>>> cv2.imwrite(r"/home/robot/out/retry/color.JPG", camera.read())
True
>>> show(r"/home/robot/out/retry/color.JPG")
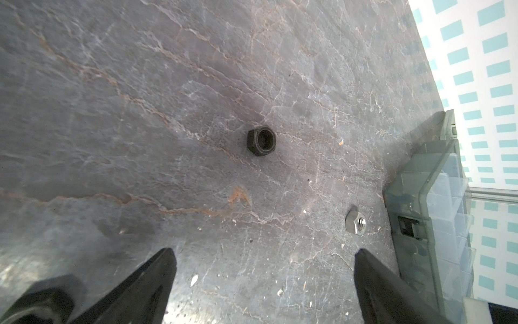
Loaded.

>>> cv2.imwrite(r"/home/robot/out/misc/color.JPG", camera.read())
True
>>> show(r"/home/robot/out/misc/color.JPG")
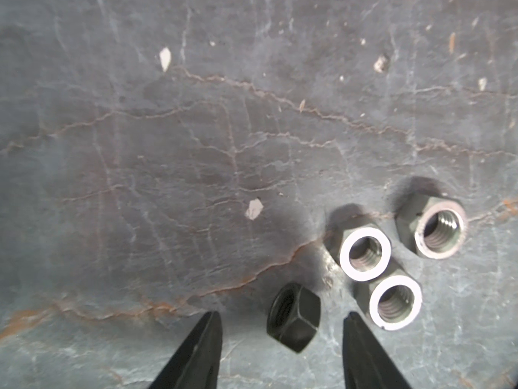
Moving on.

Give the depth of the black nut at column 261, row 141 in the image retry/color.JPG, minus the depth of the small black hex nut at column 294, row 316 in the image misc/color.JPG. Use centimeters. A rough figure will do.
5 centimeters
